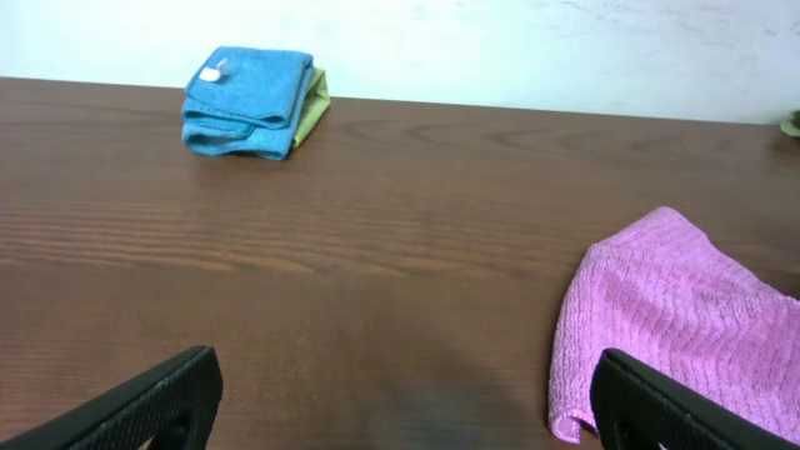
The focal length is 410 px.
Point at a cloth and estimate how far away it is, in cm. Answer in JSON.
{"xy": [243, 108], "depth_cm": 43.4}
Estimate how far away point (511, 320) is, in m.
0.30
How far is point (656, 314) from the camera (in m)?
0.31
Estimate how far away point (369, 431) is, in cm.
23.4
